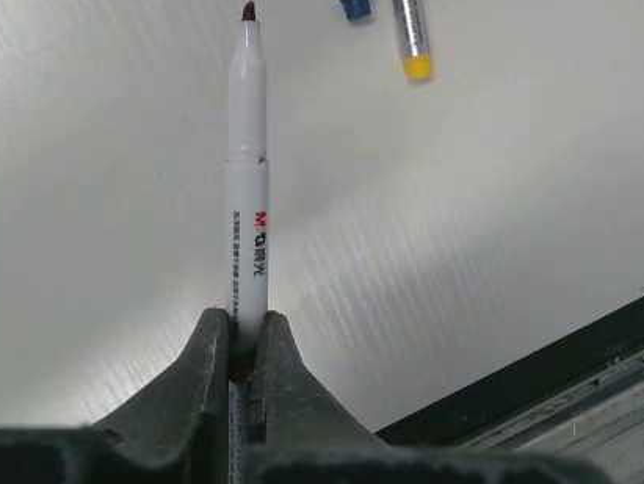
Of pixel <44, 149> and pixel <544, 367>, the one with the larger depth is pixel <544, 367>.
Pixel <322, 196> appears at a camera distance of 23 centimeters.
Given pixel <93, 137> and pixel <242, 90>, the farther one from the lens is pixel <93, 137>.
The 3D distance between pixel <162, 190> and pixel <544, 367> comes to 18 centimeters.
